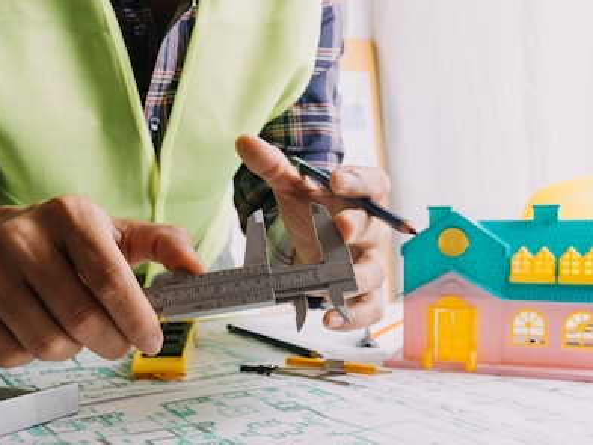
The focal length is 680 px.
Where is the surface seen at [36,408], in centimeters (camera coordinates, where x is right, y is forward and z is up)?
(-20, 51, -14)

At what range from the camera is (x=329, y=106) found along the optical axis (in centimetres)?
110

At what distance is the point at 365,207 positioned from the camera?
0.72m

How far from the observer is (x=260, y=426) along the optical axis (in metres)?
0.52

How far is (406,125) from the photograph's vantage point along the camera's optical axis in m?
1.81

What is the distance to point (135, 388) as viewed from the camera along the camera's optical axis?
62cm

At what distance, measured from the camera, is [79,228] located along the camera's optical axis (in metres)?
0.47

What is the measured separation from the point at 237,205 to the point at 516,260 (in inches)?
21.5

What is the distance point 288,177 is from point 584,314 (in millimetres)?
336

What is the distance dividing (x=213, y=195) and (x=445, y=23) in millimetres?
842

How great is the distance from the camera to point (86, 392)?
600 mm

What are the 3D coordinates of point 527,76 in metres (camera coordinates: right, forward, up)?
(0.46, 1.43, 0.29)

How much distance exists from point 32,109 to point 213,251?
1.43ft

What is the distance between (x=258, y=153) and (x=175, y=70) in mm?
280

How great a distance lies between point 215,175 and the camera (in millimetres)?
1044

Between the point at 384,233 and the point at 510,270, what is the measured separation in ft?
0.51

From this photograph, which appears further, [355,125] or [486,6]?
[355,125]

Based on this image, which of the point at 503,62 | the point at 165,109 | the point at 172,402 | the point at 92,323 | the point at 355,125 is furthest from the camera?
the point at 355,125

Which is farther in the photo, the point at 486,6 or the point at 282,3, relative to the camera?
the point at 486,6

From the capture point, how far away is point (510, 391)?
0.64 meters

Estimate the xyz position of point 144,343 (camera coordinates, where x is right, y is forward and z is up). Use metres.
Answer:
(-0.11, 0.50, -0.09)

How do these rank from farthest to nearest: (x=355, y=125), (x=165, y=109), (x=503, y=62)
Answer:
(x=355, y=125) > (x=503, y=62) > (x=165, y=109)

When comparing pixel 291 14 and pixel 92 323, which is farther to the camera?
pixel 291 14
